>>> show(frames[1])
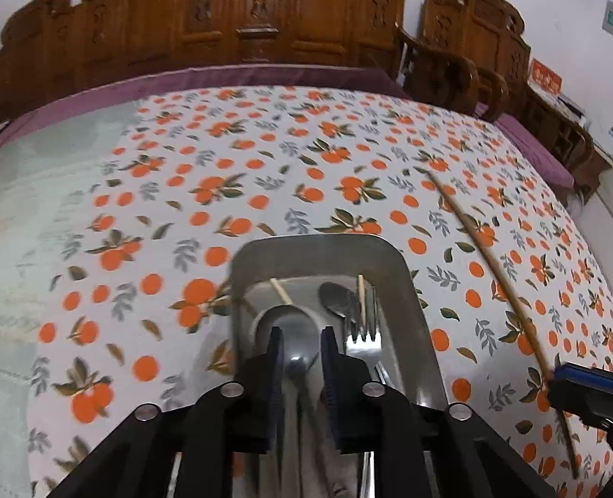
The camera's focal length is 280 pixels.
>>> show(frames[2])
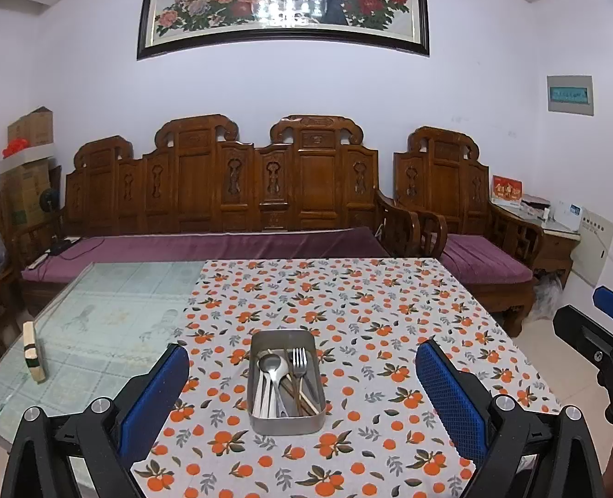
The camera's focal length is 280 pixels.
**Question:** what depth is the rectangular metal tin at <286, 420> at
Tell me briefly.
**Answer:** 36.0 cm, roughly.

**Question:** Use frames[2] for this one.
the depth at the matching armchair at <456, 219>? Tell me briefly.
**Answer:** 161.8 cm from the camera.

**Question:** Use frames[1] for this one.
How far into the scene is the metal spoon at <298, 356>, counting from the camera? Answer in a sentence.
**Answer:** That's 17.1 cm.

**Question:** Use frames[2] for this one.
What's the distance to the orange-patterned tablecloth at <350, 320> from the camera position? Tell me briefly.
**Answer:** About 66.6 cm from the camera.

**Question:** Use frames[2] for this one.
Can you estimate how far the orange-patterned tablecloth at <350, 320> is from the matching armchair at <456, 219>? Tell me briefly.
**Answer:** Around 132.4 cm.

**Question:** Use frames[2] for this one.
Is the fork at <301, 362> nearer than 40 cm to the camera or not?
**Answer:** no

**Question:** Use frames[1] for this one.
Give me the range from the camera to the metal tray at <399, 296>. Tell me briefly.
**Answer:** Looks like 20.7 cm.

